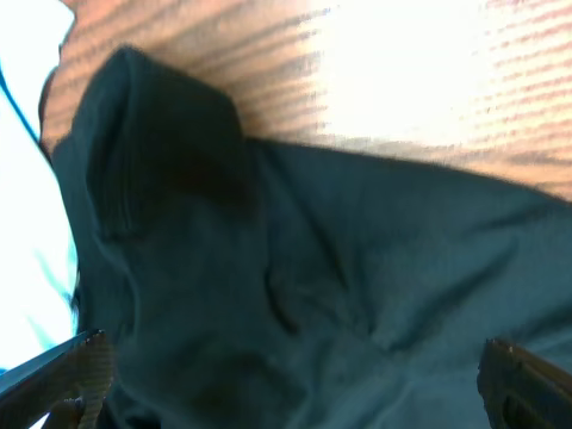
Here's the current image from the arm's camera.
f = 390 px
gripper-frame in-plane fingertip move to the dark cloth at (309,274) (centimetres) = 0.7 to the right; 5.7 down
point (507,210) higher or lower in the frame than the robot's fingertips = higher
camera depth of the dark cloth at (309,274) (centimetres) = 22.3
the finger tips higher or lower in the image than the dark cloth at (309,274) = lower
